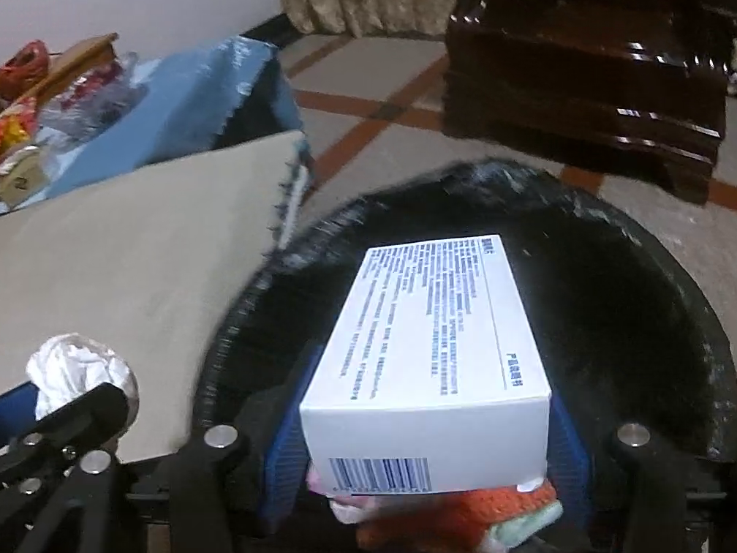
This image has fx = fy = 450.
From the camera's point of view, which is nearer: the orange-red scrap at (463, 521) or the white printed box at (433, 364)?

the white printed box

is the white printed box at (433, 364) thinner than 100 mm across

yes

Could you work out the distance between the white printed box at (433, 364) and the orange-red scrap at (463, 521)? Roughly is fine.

251 mm

